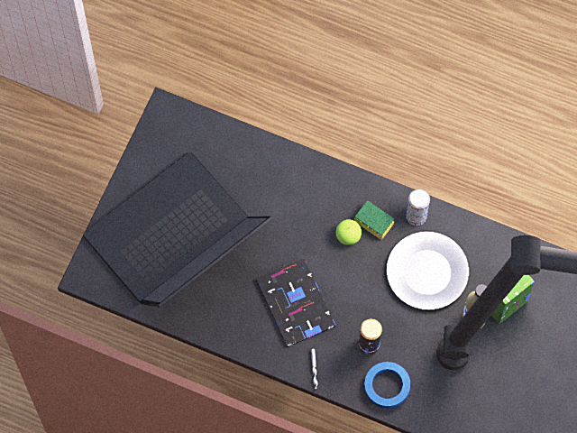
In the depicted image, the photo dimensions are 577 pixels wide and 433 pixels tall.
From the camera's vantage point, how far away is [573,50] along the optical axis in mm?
6410

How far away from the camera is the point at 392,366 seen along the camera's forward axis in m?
5.26

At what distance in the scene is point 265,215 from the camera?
542.2cm

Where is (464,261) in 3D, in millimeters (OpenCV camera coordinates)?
(446, 113, 5361)

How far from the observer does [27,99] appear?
6.35 metres

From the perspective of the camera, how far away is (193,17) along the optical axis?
6447 mm

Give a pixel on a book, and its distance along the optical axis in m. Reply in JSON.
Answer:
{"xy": [296, 302], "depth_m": 5.331}

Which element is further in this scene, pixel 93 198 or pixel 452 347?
pixel 93 198

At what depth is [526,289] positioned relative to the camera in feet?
17.04

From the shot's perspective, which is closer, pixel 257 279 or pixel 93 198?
pixel 257 279

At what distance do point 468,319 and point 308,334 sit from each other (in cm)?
49.6

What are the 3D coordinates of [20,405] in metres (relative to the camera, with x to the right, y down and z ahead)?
(-0.763, 0.537, 6.029)

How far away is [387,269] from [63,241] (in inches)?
48.89

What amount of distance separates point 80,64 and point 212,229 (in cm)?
87.0

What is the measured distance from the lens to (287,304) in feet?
17.48

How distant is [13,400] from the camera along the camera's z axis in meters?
6.03

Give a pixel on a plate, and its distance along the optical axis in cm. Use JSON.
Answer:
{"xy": [427, 270], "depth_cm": 536.7}

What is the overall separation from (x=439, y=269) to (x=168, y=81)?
53.62 inches
